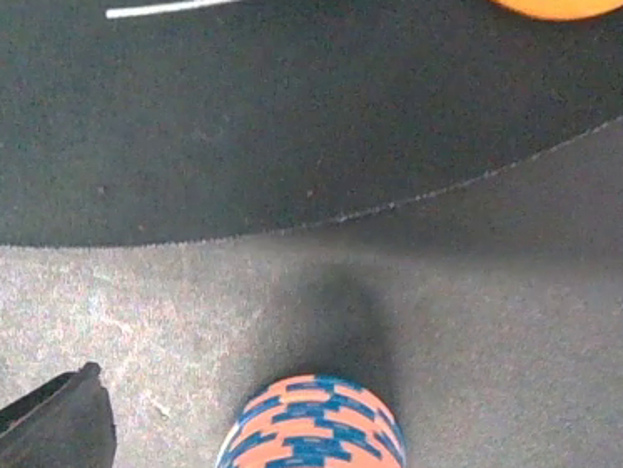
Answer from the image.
<question>I'm checking: point (75,269) further than 2.6in from the camera? Yes or no?</question>
<answer>yes</answer>
<question>i need the depth for point (333,236)
Give it in inches.</question>
<answer>5.3</answer>
<question>Estimate the real-world distance between point (286,308) and point (35,284). Give it in inches.</question>
<answer>2.1</answer>
<question>Estimate the distance that separates point (75,269) and point (490,191). Give it in inches.</question>
<answer>3.4</answer>
<question>How far off is point (35,284) from whoever took this picture? Give it in inches.</question>
<answer>5.6</answer>
<question>Depth estimate for point (296,289), please. Give it in inches.</question>
<answer>5.5</answer>
<question>Camera-to-point (490,191) range? Give it in inches.</question>
<answer>5.2</answer>
<question>What's the distance between point (296,289) and point (333,236)? Give it in inches.</question>
<answer>0.6</answer>
